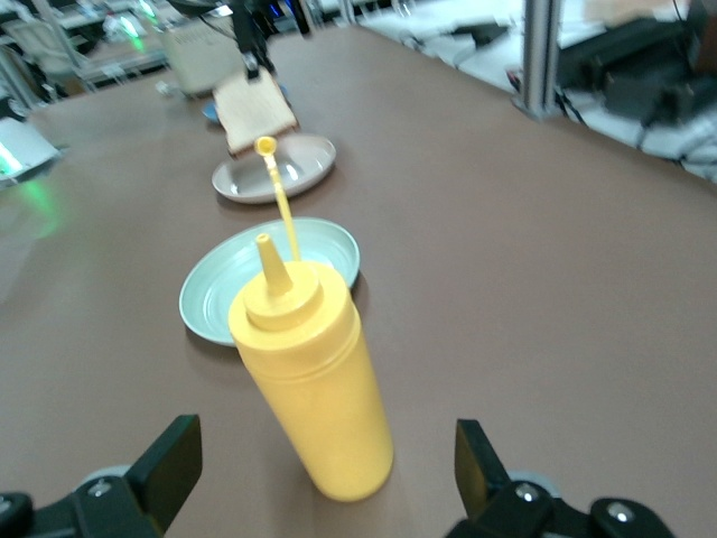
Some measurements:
I need the width of the yellow squeeze bottle @ (295,322). (in m)
~0.057 meters
what depth is the yellow squeeze bottle @ (295,322) at
(in m)
~0.191 meters
